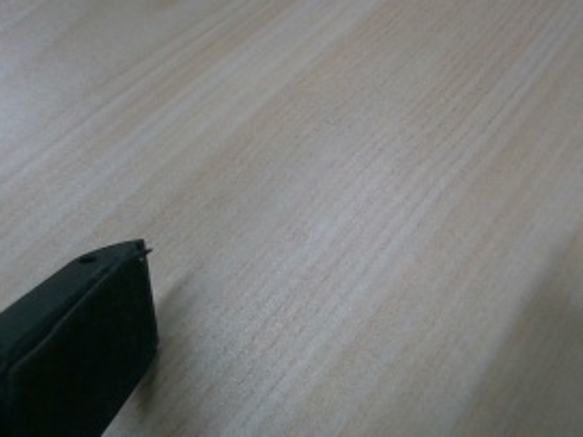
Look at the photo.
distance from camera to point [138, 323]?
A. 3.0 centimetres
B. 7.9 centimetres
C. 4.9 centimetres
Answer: B
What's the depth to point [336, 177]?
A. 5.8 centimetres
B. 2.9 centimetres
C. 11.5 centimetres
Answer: C
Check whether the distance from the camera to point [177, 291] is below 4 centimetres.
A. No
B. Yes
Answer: A
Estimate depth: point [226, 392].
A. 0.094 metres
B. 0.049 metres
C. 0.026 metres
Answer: A
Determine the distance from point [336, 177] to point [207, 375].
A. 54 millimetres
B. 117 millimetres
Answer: A
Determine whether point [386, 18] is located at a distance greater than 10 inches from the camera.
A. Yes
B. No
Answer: B
